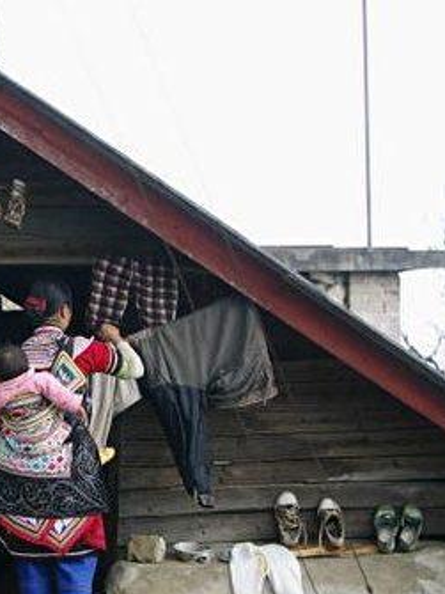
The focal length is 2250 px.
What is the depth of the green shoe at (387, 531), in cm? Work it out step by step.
Edges: (386, 504), (386, 553)
Physical size across the view ≈ 27.6 cm
Size in pixels = 553 - 504 = 49 px
Distance = focal length * physical size / size in pixels = 2250 * 27.6 / 49 = 1267.3 cm
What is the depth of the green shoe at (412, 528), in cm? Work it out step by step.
Edges: (413, 504), (407, 552)
Physical size across the view ≈ 27.4 cm
Size in pixels = sqrt((413 - 407)^2 + (552 - 504)^2) = 48 px
Distance = focal length * physical size / size in pixels = 2250 * 27.4 / 48 = 1284.4 cm
